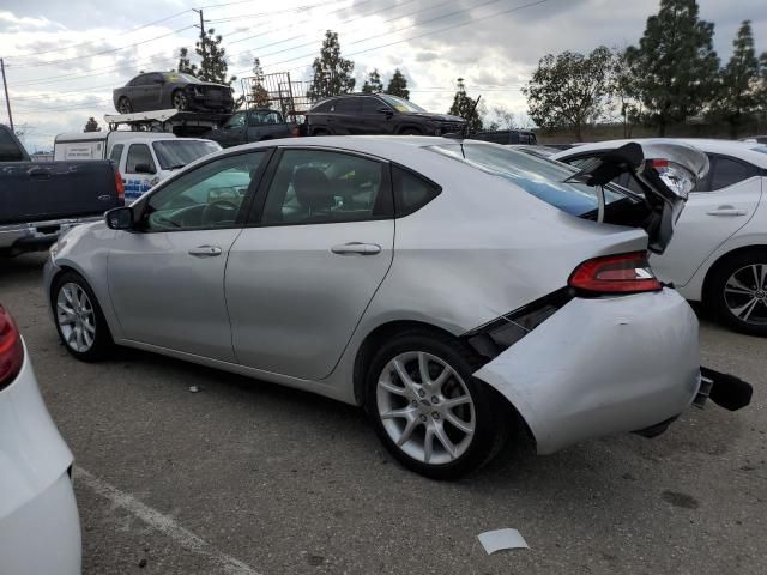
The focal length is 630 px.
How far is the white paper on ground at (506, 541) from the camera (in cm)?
250.2
